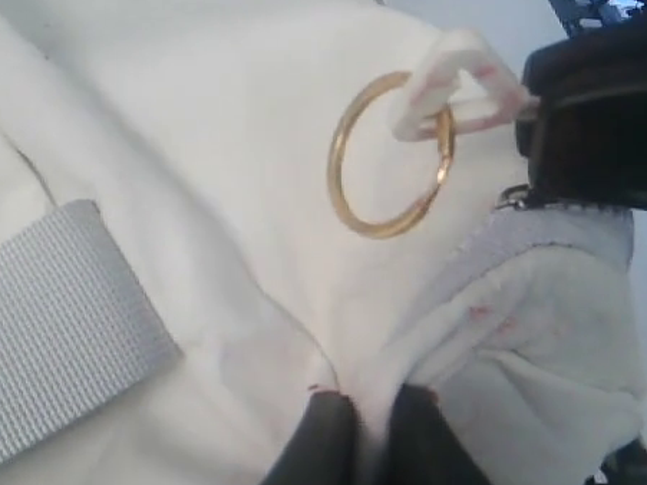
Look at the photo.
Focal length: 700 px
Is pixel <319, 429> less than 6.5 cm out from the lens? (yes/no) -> No
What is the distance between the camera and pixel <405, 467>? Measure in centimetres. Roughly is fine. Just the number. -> 9
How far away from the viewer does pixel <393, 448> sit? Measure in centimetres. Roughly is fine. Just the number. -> 9
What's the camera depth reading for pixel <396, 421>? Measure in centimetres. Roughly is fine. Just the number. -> 10
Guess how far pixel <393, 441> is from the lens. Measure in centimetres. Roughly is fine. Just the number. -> 10
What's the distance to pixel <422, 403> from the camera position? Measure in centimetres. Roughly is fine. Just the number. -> 11
